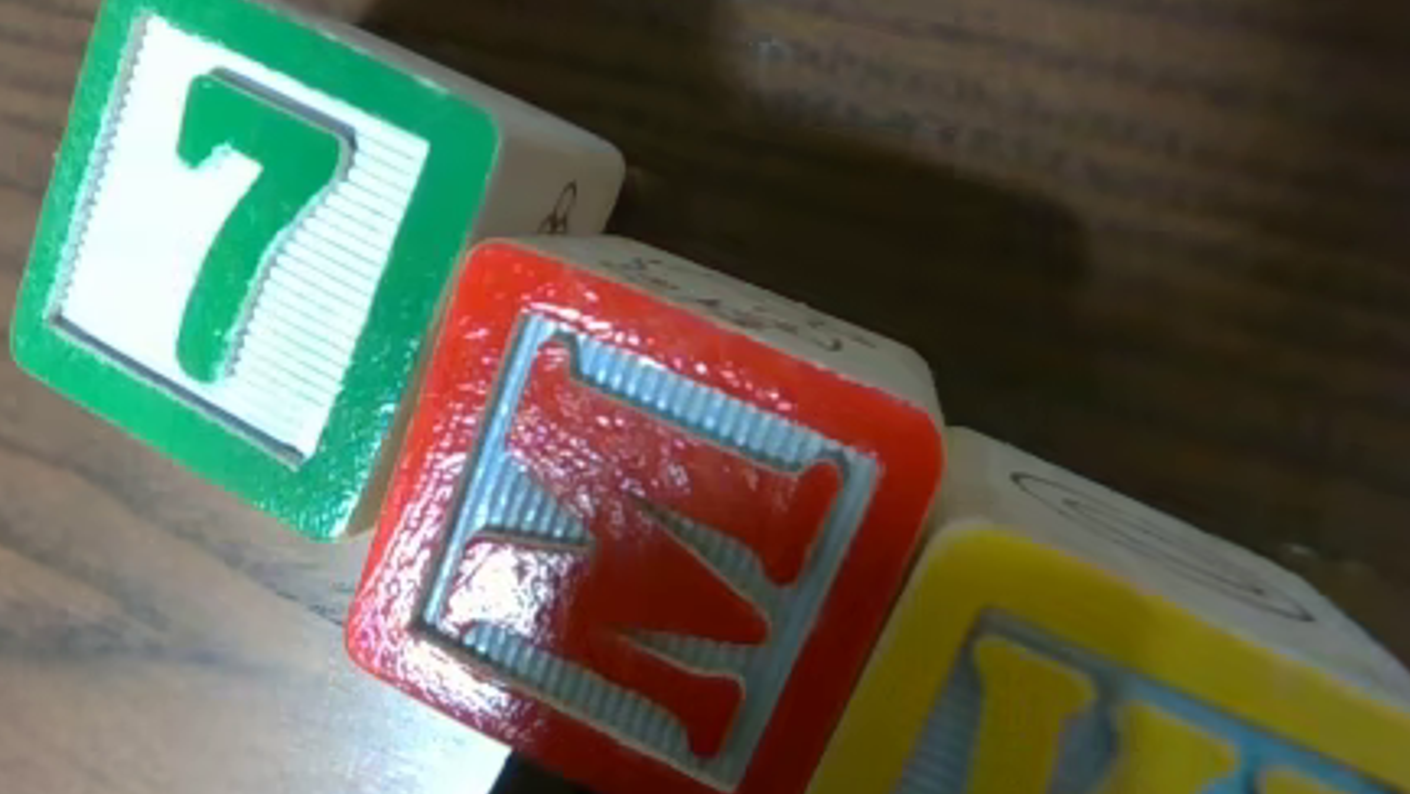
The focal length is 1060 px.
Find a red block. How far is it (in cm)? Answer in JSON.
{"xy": [665, 486], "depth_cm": 6.2}
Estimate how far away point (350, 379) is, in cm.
6.6
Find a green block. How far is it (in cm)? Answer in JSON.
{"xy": [288, 170], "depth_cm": 6.6}
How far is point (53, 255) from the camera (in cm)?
7.2
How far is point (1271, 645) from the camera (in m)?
0.056
